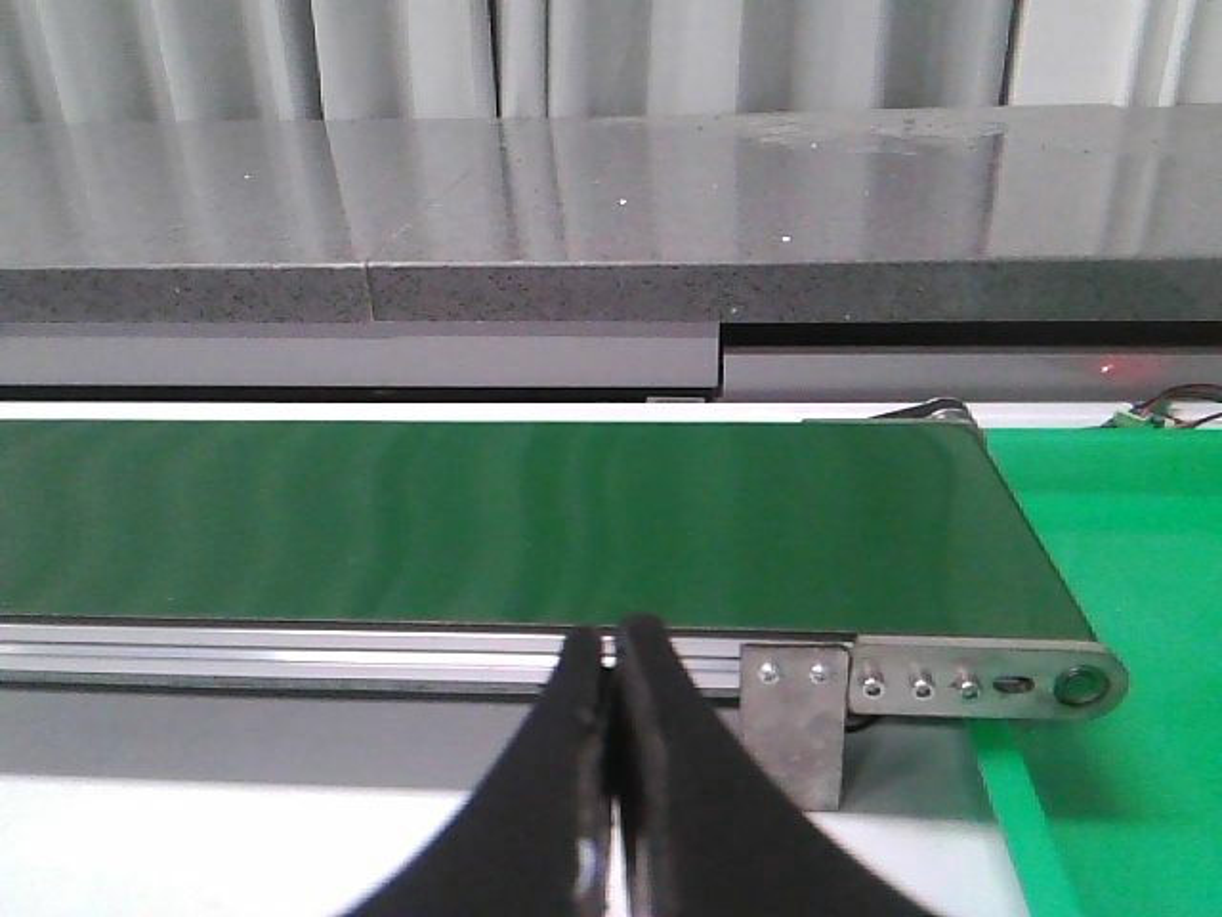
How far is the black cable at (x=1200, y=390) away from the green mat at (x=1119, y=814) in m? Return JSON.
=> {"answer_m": 0.363}
